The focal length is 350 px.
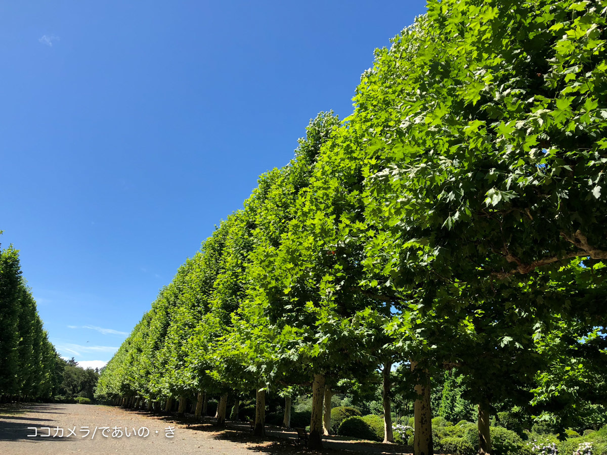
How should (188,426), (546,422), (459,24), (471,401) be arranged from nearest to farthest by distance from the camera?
(459,24), (471,401), (546,422), (188,426)

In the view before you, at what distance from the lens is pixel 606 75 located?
12.9 feet

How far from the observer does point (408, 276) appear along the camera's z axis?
6023 mm

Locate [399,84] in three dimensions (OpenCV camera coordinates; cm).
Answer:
(275, -409, 995)

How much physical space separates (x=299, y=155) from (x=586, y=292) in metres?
13.6

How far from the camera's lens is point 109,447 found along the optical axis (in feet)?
44.0

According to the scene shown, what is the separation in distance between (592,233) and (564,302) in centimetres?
221

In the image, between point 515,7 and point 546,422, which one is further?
point 546,422

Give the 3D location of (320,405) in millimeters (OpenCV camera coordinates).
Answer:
(740, 7559, 14727)

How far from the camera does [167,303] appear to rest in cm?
4075

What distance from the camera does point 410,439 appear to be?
28109mm

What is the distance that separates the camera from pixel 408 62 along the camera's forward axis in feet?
32.8

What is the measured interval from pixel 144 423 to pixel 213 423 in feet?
19.5

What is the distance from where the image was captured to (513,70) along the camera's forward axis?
17.2 ft

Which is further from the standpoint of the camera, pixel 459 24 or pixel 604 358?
pixel 604 358

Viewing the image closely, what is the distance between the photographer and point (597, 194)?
3627 mm

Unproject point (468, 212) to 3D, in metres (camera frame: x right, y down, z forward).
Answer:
(2.03, -0.19, 4.27)

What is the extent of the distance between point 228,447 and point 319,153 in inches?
555

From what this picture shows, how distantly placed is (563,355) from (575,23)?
13.7m

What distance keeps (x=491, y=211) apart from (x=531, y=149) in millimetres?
960

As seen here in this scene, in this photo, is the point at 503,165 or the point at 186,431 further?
the point at 186,431

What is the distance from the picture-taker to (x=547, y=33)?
508 centimetres

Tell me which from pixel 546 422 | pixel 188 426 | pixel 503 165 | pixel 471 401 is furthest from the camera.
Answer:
pixel 188 426
